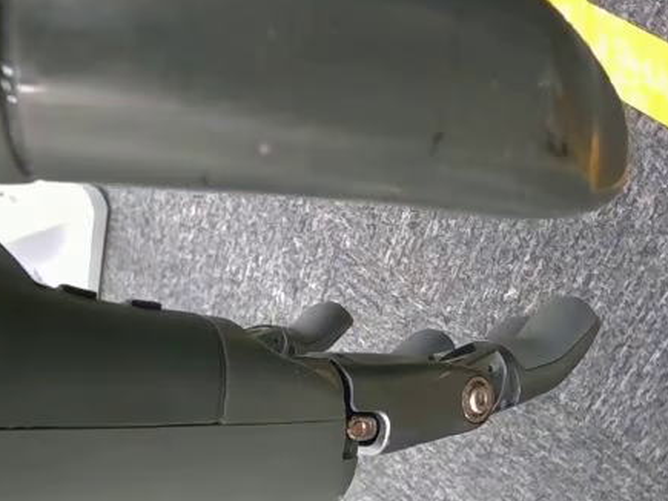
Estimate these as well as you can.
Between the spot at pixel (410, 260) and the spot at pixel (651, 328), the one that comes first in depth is the spot at pixel (651, 328).
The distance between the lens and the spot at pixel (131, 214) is 106.7 cm.
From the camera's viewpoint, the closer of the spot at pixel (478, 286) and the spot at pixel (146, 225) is the spot at pixel (478, 286).
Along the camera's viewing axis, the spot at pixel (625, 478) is 58.7 cm out.
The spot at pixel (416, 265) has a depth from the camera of 70.2 cm.
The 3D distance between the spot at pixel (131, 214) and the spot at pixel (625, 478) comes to 80.3 cm.
